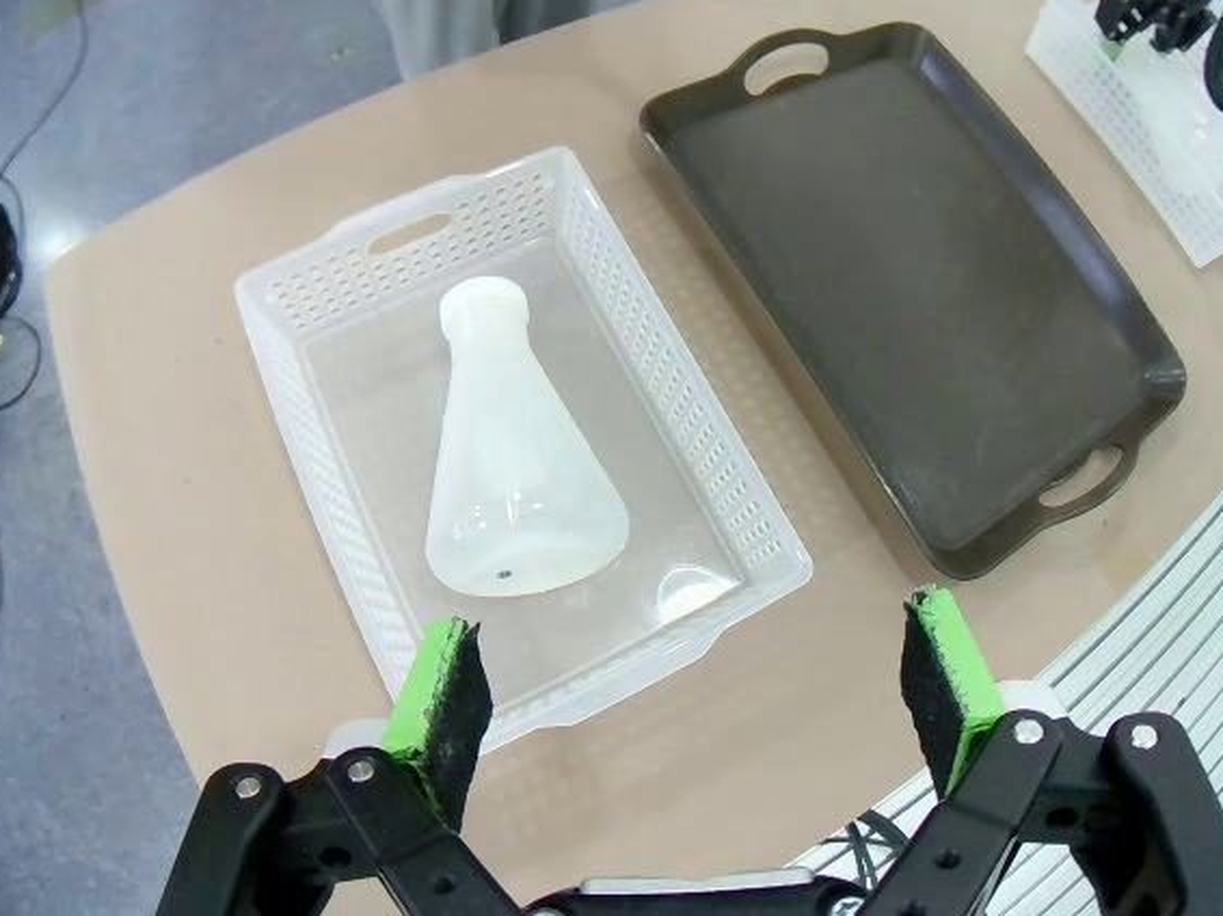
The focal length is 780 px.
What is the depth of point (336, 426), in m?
0.450
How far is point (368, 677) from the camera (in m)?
0.409
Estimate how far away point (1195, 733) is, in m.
0.581
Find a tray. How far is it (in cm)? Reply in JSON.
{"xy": [340, 316], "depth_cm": 46.4}
